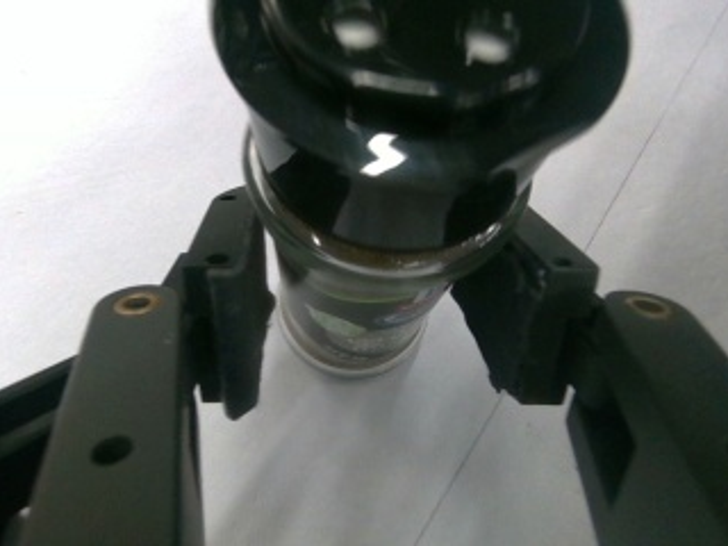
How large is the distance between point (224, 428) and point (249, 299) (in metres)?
0.079

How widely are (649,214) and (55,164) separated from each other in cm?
19.4

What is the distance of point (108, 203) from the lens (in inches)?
5.92

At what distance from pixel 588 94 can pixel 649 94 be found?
0.176m

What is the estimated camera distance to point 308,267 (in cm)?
6.1

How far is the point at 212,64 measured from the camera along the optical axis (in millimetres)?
175

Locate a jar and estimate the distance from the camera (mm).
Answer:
(351,308), 72 mm

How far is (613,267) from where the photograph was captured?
0.157 metres

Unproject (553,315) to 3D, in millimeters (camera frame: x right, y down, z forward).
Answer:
(24, 5, 64)

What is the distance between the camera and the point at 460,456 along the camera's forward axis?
131mm

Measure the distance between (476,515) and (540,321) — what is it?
8.3 cm

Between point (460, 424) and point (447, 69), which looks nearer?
point (447, 69)

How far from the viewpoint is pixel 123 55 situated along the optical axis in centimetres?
17.3

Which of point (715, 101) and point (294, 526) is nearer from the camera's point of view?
point (294, 526)

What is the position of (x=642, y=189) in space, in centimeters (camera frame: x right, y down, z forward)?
(9.2, -2.8, 16.9)

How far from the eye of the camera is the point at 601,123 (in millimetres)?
179

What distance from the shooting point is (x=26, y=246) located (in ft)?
0.467

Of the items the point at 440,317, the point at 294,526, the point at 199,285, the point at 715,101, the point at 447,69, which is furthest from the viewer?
the point at 715,101
